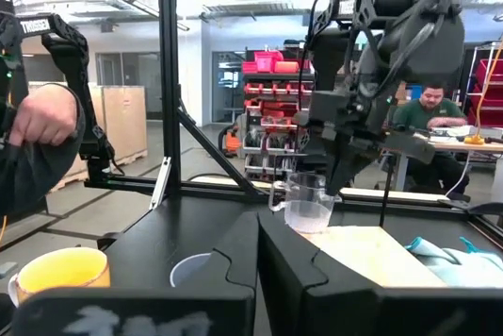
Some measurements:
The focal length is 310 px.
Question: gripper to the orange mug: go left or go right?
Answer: left

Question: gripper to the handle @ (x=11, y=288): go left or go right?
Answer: left

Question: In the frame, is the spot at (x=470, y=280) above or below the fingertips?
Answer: below

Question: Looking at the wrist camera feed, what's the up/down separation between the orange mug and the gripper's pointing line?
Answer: 163 mm down

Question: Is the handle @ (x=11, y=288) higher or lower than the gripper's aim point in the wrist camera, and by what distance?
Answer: 157 mm down

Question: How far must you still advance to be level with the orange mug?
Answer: about 186 mm

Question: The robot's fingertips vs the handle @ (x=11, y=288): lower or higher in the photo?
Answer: higher

